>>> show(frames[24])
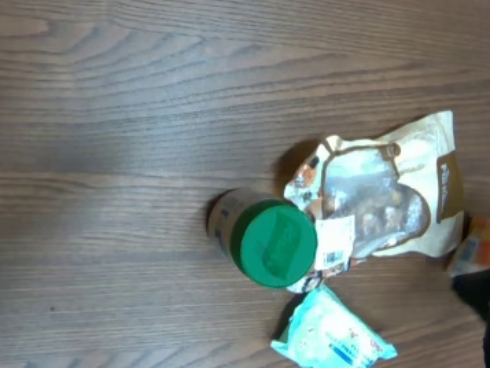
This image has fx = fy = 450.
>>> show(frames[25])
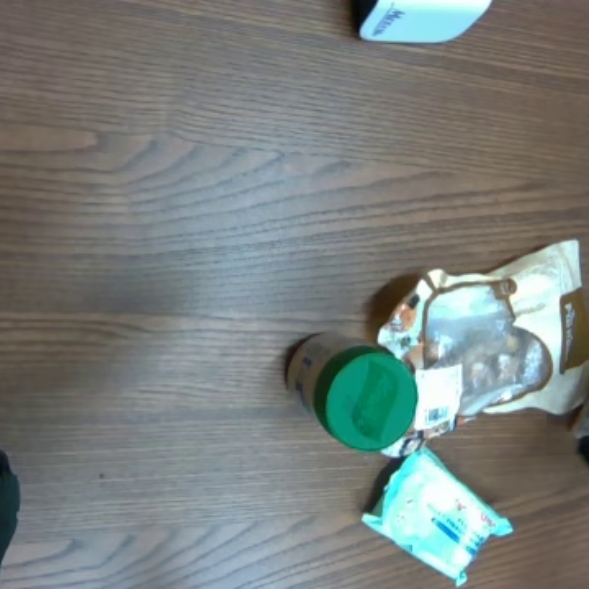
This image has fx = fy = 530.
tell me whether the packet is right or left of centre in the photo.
right
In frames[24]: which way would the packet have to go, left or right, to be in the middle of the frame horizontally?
left
